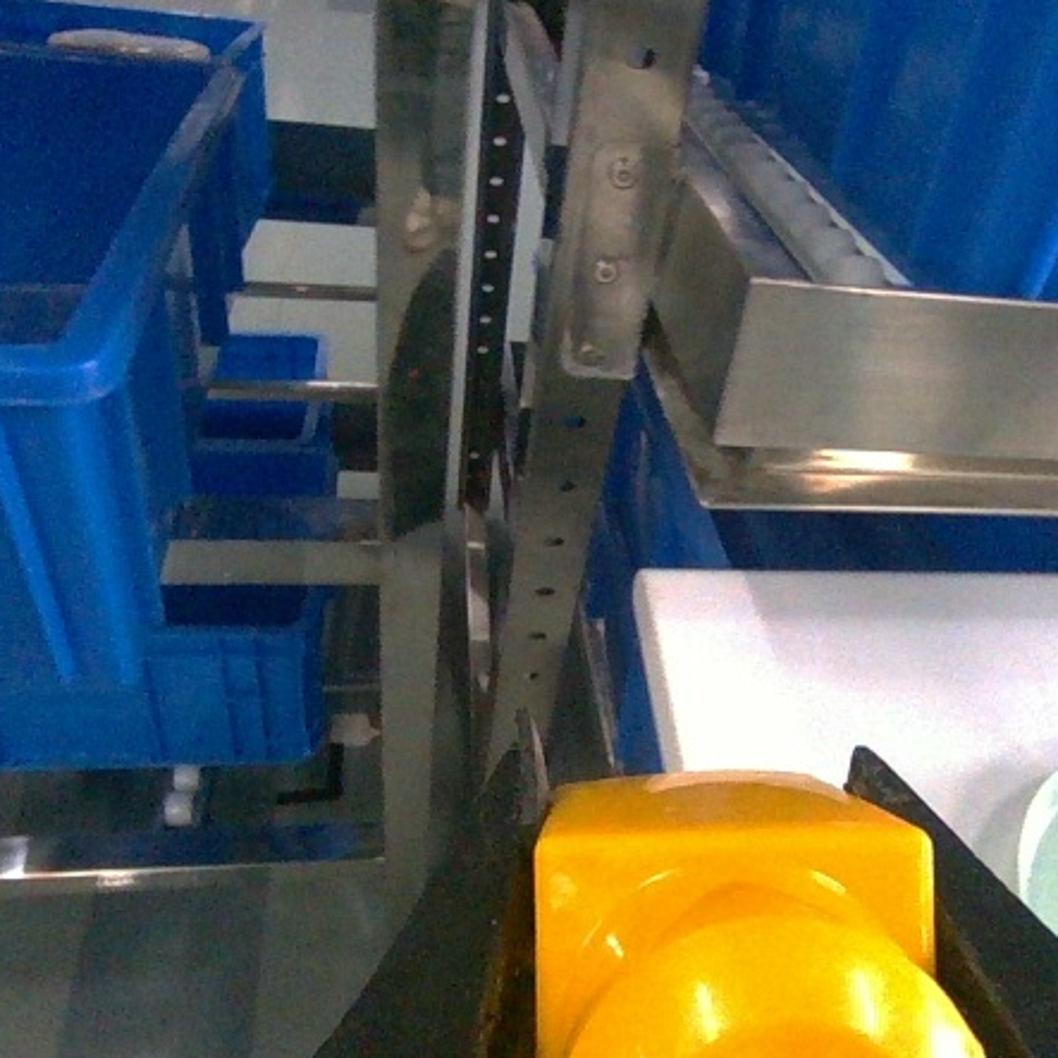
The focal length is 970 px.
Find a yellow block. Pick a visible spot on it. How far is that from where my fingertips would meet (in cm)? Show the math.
Where the fingertips would meet: at (687, 790), depth ≈ 10.0 cm
Yellow block: at (734, 923), depth ≈ 6.6 cm
Ahead = object depth − fingertip depth = 6.6 − 10.0 = -3.4 cm
Right of the fingertips ≈ 0.0 cm
Down from the fingertips ≈ 0.1 cm
Total distance = √(ahead² + right² + down²) = √((-3.4)² + 0.0² + 0.1²) = 3.4 cm
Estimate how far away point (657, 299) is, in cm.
48.0
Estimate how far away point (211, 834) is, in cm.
85.5
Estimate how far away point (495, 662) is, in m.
0.75
